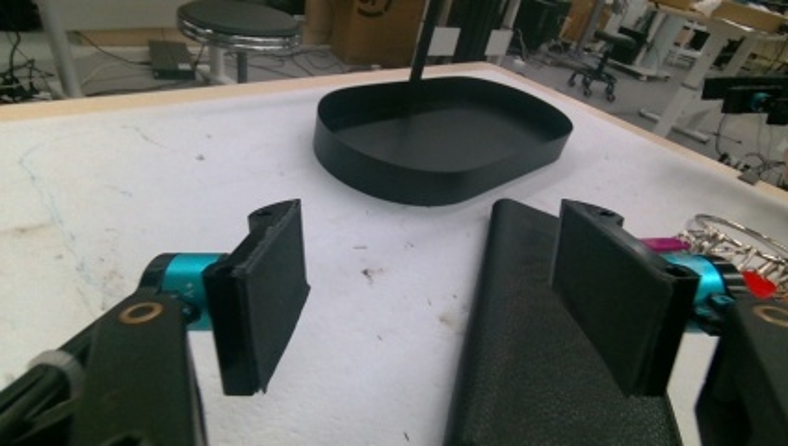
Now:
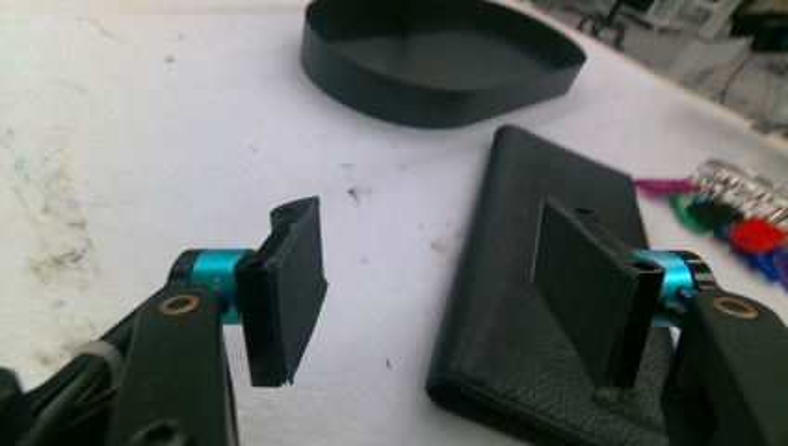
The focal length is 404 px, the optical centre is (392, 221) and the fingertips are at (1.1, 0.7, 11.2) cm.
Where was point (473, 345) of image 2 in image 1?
[482, 416]
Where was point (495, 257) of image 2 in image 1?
[498, 328]
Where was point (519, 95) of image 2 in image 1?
[514, 167]
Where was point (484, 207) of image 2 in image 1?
[486, 280]
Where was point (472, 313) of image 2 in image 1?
[480, 384]
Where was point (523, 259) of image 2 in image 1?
[523, 330]
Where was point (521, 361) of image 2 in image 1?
[526, 429]
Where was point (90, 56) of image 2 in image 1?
[134, 161]
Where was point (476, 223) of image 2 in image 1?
[480, 293]
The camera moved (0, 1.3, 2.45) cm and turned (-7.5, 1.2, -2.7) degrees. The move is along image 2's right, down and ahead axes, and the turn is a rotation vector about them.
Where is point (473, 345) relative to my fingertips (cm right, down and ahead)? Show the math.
Match in image 1: (482, 416)
Lens distortion: small
Corrected for the turn = (482, 416) rotated by (7.5, -1.2, 2.7) degrees = (461, 357)
Parallax in x = 461 - 473 = -12 px
Pixels from centre = 461 - 392 = 69 px
Depth = (focal length × move right - pixels from centre × move ahead) / parallax = (404 × 0 - 69 × 2.45) / (-12) = (0 - 169.05) / (-12) = -169.05 / (-12) = 14.1 cm
Right of the camera = (x - centre x) × depth / focal length = (473 - 392) × 14.1 / 404 = 2.8 cm
Down from the camera = (y - centre y) × depth / focal length = (345 - 221) × 14.1 / 404 = 4.3 cm
From the fingertips = (right, down, depth) - fingertips = (2.8, 4.3, 14.1) - (1.1, 0.7, 11.2) = (1.7, 3.6, 2.9) cm
Between the fingers? no
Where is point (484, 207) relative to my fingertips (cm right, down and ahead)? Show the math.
Match in image 1: (486, 280)
Lens distortion: small
Corrected for the turn = (486, 280) rotated by (7.5, -1.2, 2.7) degrees = (475, 231)
Parallax in y = 231 - 207 = 24 px
Pixels from centre = 231 - 221 = 10 px
Depth = (focal length × move down - pixels from centre × move ahead) / parallax = (404 × 1.3 - 10 × 2.45) / 24 = (525.2 - 24.5) / 24 = 500.7 / 24 = 20.9 cm
Right of the camera = (x - centre x) × depth / focal length = (484 - 392) × 20.9 / 404 = 4.8 cm
Down from the camera = (y - centre y) × depth / focal length = (207 - 221) × 20.9 / 404 = -0.7 cm
From the fingertips = (right, down, depth) - fingertips = (4.8, -0.7, 20.9) - (1.1, 0.7, 11.2) = (3.7, -1.4, 9.7) cm
Between the fingers? no
